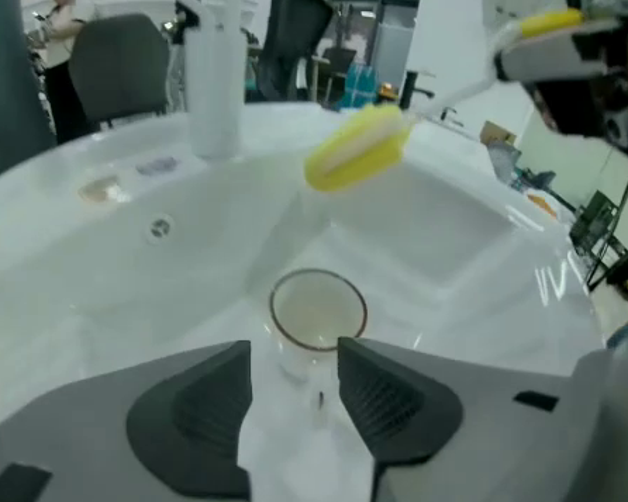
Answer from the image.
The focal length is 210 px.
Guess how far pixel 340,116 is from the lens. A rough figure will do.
approximately 356 millimeters

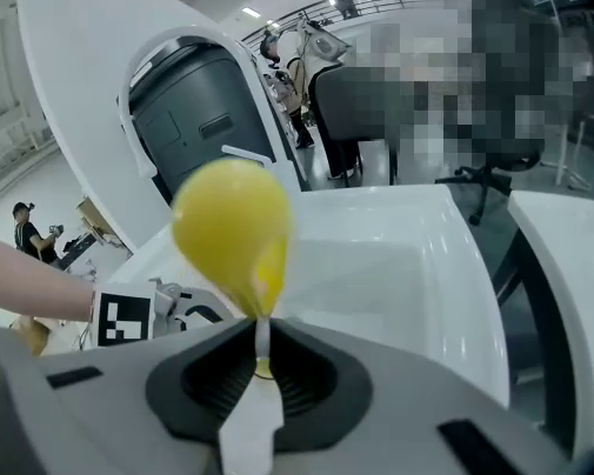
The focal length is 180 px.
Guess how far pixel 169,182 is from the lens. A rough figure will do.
approximately 654 millimeters

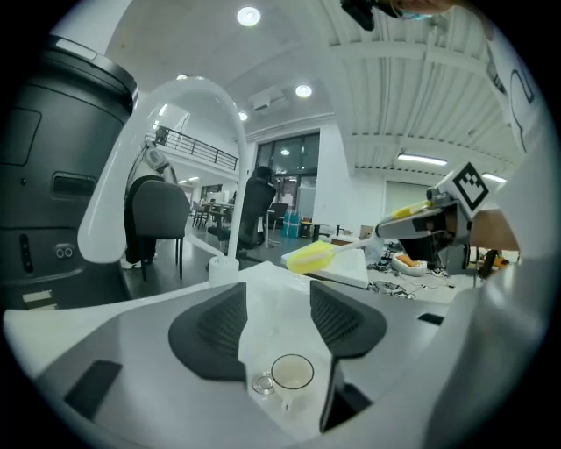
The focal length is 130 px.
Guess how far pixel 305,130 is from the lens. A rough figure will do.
approximately 4764 millimeters

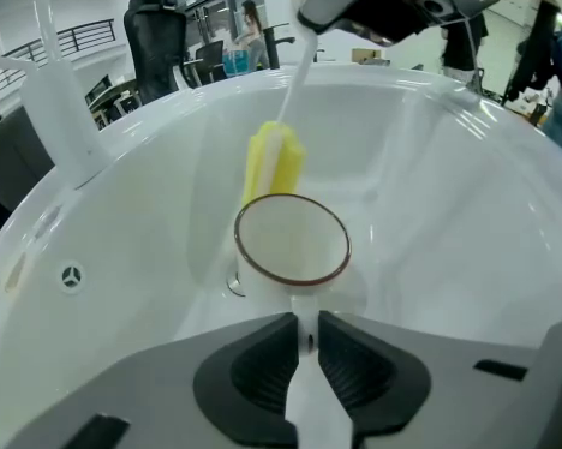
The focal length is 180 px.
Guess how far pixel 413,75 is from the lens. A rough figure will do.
approximately 169 millimeters

